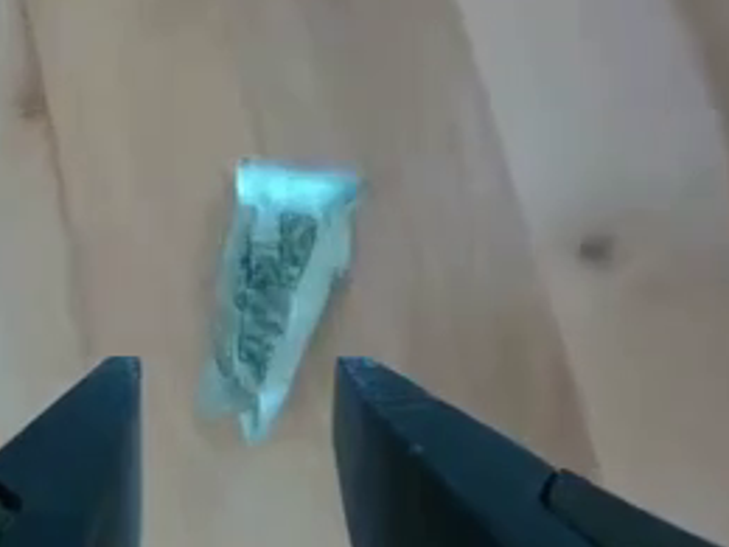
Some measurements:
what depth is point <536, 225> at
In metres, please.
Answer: 0.162
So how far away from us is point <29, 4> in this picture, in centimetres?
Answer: 19.1
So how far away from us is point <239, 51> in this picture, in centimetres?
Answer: 17.7
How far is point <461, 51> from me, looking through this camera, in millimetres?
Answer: 165
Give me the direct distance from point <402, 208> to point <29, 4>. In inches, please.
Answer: 3.8
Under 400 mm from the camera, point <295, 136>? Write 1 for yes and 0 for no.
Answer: 1
